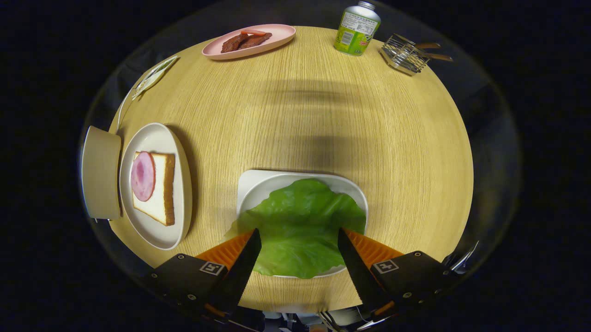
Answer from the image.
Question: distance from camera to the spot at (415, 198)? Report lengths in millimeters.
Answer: 162 mm from the camera.

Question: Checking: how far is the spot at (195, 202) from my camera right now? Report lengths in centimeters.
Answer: Around 15.8 cm.

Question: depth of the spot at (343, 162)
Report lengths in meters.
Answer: 0.169 m.

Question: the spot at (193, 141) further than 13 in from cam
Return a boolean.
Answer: false

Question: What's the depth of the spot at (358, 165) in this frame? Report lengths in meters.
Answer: Looks like 0.168 m.

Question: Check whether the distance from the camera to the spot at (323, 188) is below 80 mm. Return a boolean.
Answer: false

